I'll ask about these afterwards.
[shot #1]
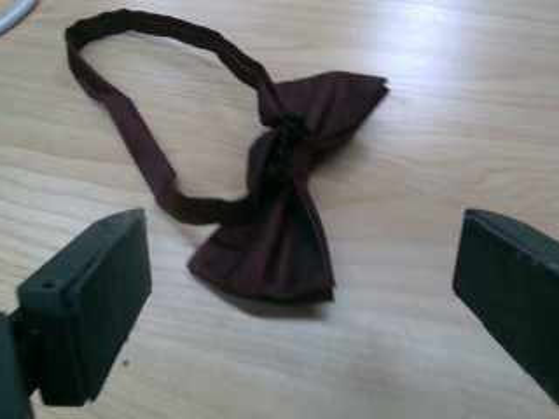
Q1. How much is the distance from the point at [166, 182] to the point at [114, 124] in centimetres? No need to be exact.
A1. 6 cm

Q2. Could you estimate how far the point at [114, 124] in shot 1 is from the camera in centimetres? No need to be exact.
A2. 20 cm

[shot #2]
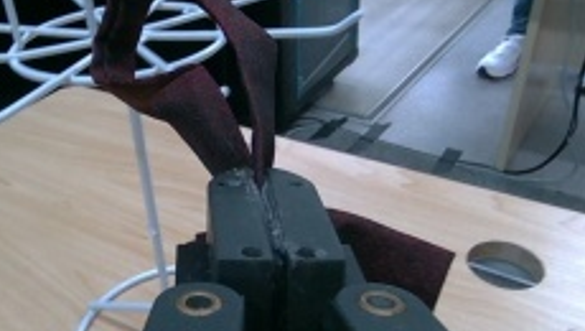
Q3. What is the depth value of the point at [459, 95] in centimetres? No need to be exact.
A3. 203 cm

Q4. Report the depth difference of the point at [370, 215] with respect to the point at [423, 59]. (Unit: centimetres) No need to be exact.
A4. -184 cm

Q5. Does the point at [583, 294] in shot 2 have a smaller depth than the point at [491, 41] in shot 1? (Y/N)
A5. N

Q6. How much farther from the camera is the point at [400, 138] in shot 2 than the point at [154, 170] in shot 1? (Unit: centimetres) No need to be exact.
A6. 163 cm

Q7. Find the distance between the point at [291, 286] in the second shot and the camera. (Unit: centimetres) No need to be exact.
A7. 8 cm

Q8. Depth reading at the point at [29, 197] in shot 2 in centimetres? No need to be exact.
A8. 49 cm

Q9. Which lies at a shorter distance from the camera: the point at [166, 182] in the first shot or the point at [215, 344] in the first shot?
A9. the point at [215, 344] in the first shot

